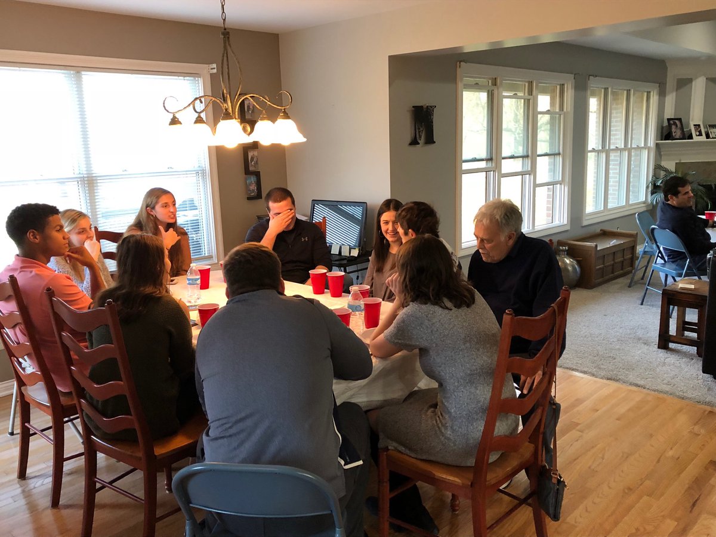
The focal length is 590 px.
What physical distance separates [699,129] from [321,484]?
8443mm

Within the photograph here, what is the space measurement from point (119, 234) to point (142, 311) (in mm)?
2020

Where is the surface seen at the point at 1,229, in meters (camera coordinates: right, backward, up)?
(-2.21, -3.66, 0.24)

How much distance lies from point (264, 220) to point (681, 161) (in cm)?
686

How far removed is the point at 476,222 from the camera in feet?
8.52

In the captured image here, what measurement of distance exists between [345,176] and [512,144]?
2.13 metres

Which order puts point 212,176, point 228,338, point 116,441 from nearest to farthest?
point 228,338 < point 116,441 < point 212,176

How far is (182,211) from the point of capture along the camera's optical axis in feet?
15.0

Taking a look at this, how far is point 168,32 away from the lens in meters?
4.25

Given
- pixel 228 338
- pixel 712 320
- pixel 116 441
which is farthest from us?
pixel 712 320

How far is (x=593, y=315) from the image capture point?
16.8 feet

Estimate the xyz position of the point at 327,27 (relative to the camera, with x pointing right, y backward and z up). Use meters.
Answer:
(-0.23, -4.61, 1.88)

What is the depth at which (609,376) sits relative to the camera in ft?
12.5

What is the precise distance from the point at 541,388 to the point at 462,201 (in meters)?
3.58

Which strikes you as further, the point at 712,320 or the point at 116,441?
the point at 712,320

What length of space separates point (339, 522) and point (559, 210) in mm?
5991

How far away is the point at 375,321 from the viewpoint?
2354 mm

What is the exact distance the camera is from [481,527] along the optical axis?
1.89 m

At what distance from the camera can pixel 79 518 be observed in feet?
8.02

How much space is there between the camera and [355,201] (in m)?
4.66

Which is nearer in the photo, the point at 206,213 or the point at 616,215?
the point at 206,213

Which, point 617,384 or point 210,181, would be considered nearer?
point 617,384

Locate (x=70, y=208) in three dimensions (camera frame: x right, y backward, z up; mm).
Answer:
(-1879, -3861, 391)
